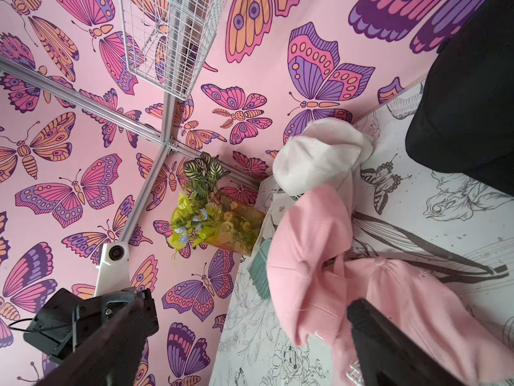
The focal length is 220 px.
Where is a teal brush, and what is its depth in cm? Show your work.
Position in the image: (257, 270)
Opposite edges: (259, 246), (259, 294)
Size in pixels = 294 - 246 = 48 px
Real size ≈ 12.1 cm
Depth = focal length × real size / size in pixels = 220 × 12.1 / 48 = 55.5 cm
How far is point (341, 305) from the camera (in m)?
0.272
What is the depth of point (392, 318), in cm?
22.1
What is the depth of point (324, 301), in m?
0.274
